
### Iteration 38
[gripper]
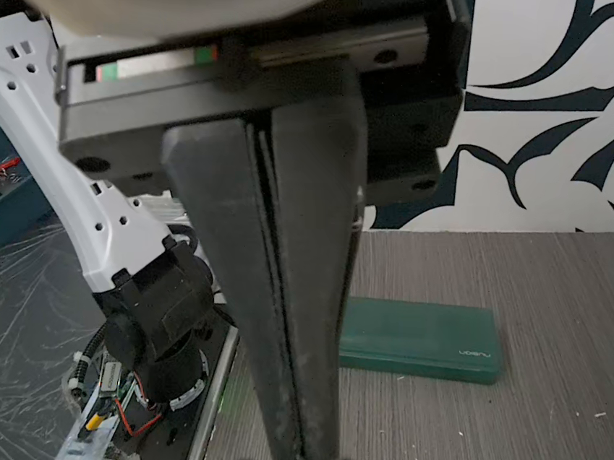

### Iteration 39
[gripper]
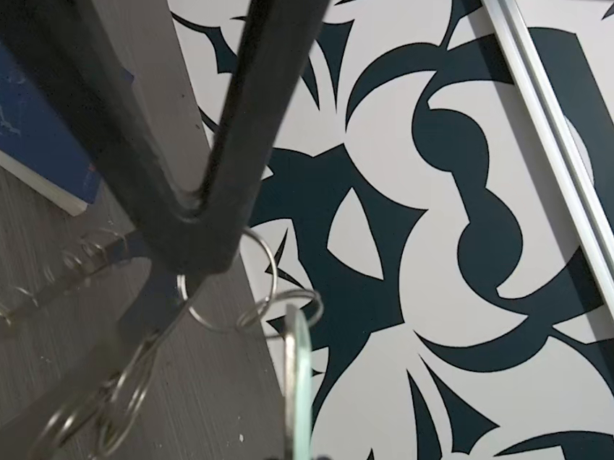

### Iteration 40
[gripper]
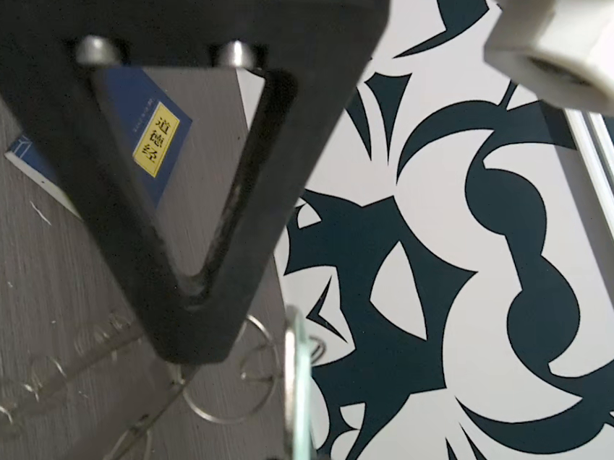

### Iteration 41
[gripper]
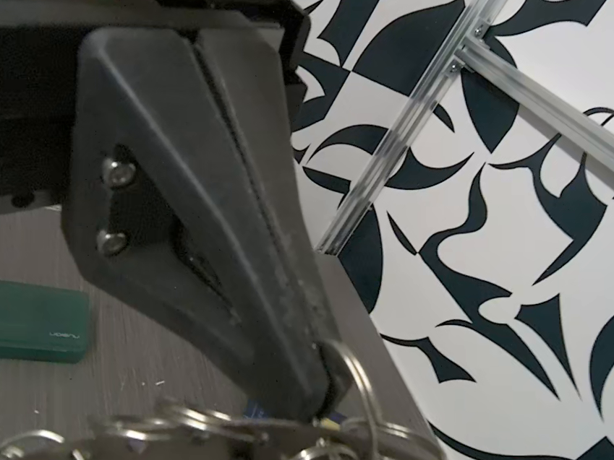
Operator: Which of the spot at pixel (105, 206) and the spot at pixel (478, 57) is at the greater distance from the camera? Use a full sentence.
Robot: Of the spot at pixel (105, 206) and the spot at pixel (478, 57), the more distant from the viewpoint is the spot at pixel (478, 57).
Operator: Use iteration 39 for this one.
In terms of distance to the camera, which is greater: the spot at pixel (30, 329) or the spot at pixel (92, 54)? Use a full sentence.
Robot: From the camera's viewpoint, the farther of the spot at pixel (30, 329) and the spot at pixel (92, 54) is the spot at pixel (30, 329).
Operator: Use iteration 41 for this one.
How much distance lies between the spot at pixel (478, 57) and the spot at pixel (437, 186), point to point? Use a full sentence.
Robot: distance from the spot at pixel (478, 57) to the spot at pixel (437, 186) is roughly 19.3 centimeters
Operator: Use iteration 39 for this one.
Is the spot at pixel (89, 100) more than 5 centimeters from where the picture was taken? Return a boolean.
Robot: true
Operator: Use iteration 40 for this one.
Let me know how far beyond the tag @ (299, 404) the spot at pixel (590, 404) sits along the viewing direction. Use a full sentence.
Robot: The spot at pixel (590, 404) sits deeper in the scene than the tag @ (299, 404), by 43.0 centimeters.
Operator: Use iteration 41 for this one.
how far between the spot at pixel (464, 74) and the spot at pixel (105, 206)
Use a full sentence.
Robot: Taking depth into account, the spot at pixel (464, 74) and the spot at pixel (105, 206) are 75.1 centimeters apart.
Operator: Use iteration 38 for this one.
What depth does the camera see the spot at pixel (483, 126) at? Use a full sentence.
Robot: The distance from the camera to the spot at pixel (483, 126) is 63.0 centimeters.
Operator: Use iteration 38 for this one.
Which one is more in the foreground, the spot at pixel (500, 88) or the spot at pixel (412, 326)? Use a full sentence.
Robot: Weighing the spot at pixel (500, 88) against the spot at pixel (412, 326) for camera distance, the nearer is the spot at pixel (412, 326).
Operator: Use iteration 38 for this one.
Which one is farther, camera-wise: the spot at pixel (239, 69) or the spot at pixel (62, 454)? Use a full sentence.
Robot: Measured from the camera, the farther of the spot at pixel (239, 69) and the spot at pixel (62, 454) is the spot at pixel (62, 454).
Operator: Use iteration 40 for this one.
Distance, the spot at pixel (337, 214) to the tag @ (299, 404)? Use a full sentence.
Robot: Taking depth into account, the spot at pixel (337, 214) and the tag @ (299, 404) are 58.6 centimeters apart.
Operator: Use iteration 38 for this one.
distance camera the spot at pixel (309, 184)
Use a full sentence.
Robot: The distance between the lens and the spot at pixel (309, 184) is 10.5 centimeters.
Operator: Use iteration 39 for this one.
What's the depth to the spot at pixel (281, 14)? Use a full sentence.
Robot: The z-distance from the camera to the spot at pixel (281, 14) is 8.3 centimeters.
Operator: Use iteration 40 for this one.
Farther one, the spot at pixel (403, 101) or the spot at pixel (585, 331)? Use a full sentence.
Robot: Comparing the spot at pixel (585, 331) and the spot at pixel (403, 101), the more distant object is the spot at pixel (403, 101).
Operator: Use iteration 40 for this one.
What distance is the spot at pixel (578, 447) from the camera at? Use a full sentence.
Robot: The range from the camera to the spot at pixel (578, 447) is 53.0 centimeters.
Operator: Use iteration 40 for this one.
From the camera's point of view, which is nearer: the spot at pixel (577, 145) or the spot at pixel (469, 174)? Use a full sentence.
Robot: Comparing how far the spot at pixel (577, 145) and the spot at pixel (469, 174) are from the camera, the nearer is the spot at pixel (577, 145).
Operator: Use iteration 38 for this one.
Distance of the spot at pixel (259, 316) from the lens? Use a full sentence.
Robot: The scene depth at the spot at pixel (259, 316) is 10.6 centimeters.
